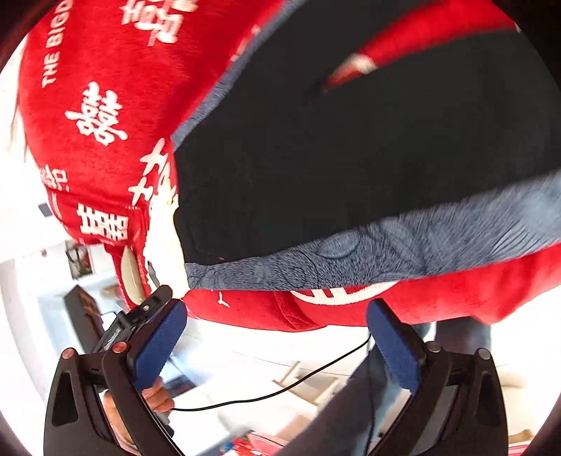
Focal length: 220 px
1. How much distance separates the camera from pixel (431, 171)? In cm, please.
11.9 cm from the camera.
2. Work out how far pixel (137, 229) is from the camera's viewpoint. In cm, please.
Maybe 105.5 cm.
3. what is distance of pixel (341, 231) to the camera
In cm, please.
Maybe 18.4 cm.
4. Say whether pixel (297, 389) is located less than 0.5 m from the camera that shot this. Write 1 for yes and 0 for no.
0
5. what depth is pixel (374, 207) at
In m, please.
Around 0.158 m.
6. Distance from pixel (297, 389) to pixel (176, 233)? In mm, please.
It's about 999 mm.
